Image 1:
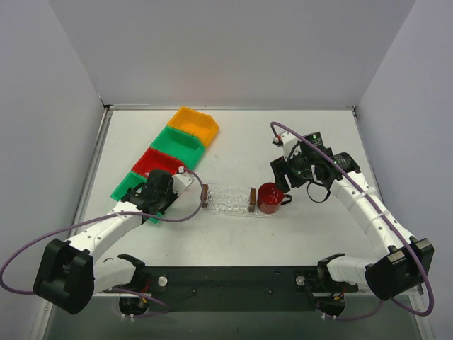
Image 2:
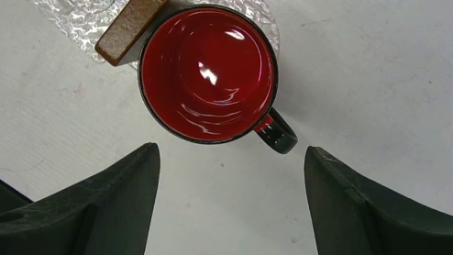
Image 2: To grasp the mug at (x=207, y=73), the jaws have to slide left.
